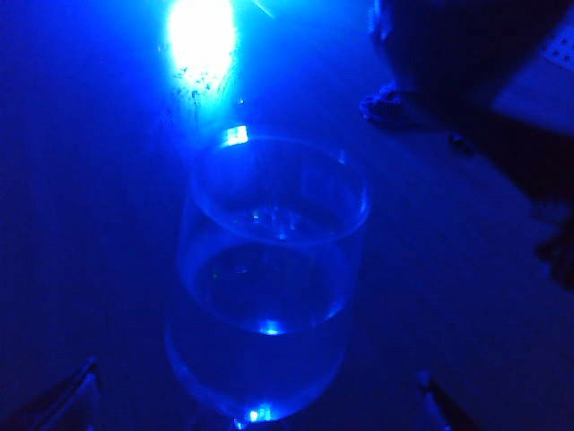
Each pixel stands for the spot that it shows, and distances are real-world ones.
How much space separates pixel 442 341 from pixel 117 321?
0.276m

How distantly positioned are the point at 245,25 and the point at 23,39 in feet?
1.414

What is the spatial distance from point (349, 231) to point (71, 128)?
36.7 cm

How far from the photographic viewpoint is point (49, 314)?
0.322 m

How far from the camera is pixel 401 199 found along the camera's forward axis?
0.512 metres

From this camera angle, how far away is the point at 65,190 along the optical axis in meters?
0.428

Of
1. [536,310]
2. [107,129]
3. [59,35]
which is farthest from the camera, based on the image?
[59,35]

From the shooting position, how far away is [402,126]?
659mm

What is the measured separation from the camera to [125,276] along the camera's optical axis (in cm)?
36.0

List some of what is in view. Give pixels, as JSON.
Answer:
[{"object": "stemmed glass", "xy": [268, 278]}]

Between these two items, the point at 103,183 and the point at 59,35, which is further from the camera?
the point at 59,35

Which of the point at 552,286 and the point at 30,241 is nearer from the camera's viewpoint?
the point at 30,241

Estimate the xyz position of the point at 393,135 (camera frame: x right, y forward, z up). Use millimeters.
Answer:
(154, 637, 127)

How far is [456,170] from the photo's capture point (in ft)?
1.932

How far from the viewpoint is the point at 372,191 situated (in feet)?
1.690

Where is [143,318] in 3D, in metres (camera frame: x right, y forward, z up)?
(-0.123, 0.333, -0.083)

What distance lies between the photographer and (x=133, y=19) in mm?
823

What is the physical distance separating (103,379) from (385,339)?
224mm
